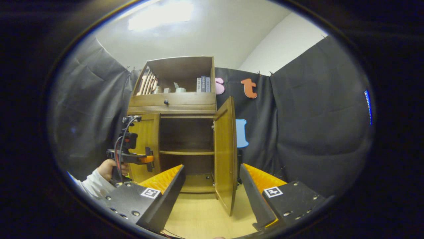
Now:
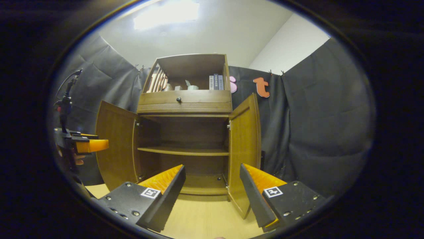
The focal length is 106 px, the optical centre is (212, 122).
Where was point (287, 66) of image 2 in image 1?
[276, 67]
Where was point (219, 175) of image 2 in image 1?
[208, 173]
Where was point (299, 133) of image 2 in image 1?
[286, 133]
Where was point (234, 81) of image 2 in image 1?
[221, 83]
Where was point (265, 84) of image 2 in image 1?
[253, 85]
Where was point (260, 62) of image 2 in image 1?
[250, 63]
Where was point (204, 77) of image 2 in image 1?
[192, 79]
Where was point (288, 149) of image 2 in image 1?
[276, 149]
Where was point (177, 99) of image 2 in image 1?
[165, 102]
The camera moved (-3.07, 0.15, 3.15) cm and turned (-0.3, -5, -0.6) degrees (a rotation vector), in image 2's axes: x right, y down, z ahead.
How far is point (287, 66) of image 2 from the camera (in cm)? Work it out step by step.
Same point in image 1: (276, 67)
Lens distortion: too large to triangulate
Depth by eye ~ 109.3 cm
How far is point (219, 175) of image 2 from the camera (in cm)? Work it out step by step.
Same point in image 1: (208, 173)
Lens distortion: too large to triangulate
Depth by eye ~ 78.8 cm
